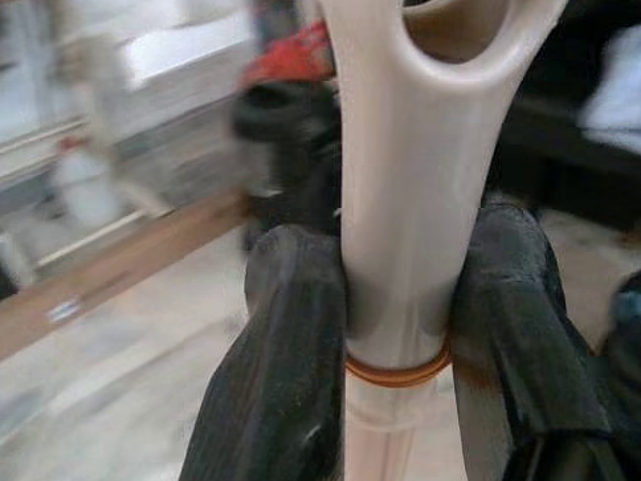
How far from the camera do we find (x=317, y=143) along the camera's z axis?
1.006 meters

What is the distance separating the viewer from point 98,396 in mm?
1053

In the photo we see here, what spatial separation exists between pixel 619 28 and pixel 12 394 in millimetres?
1280

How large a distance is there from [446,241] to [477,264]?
0.011m

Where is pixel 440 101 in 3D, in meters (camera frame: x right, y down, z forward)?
(0.014, -0.016, 0.062)

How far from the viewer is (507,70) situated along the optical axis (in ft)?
0.206

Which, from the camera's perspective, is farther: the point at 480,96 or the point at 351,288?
the point at 351,288

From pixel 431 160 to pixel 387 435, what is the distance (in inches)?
2.90

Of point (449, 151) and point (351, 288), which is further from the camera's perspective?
point (351, 288)

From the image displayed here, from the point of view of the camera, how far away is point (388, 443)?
12.2 centimetres

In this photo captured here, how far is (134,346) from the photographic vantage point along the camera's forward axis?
114.3cm

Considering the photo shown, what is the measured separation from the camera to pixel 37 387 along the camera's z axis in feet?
3.583

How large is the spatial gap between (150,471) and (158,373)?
0.672 feet

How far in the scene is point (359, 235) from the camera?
80 mm

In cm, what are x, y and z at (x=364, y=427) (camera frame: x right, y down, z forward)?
(1.0, 4.0, 11.6)

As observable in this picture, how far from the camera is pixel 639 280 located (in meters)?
0.774

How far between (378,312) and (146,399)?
1042mm

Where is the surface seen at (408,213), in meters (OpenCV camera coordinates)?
(0.012, -0.004, 0.074)

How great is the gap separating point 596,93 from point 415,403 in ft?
2.574

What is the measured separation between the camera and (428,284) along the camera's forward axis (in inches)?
3.31
